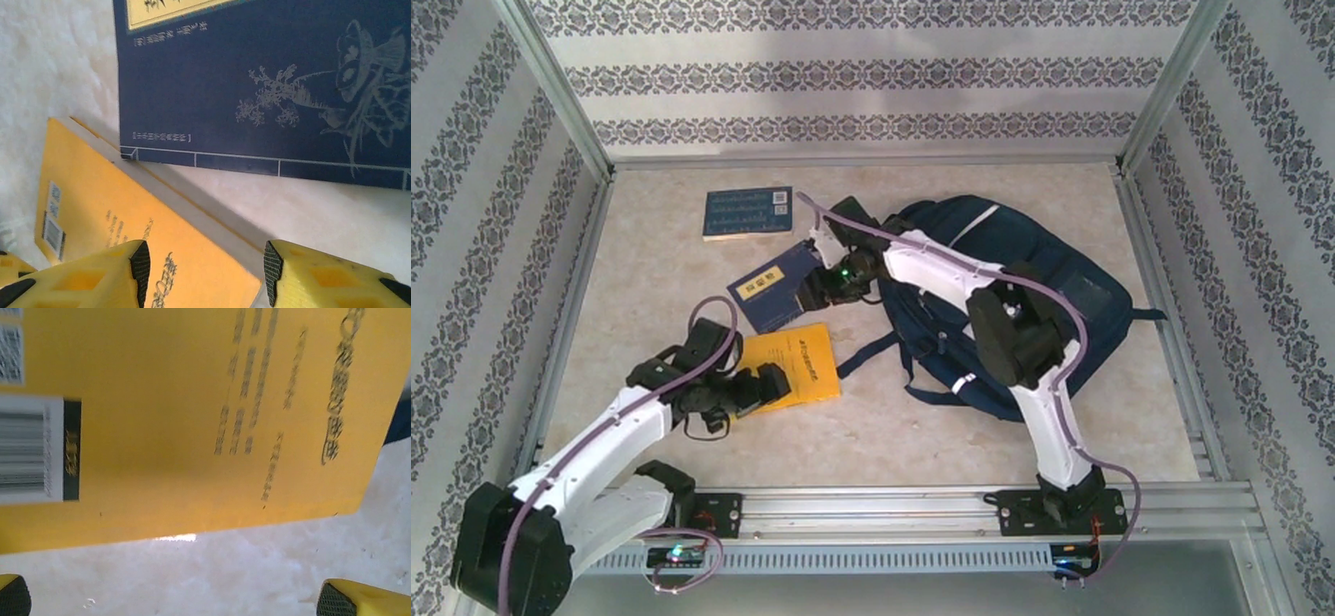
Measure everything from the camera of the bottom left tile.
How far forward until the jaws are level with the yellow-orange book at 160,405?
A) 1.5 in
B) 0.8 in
A) 1.5 in
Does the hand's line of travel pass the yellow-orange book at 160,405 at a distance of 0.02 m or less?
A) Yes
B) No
B) No
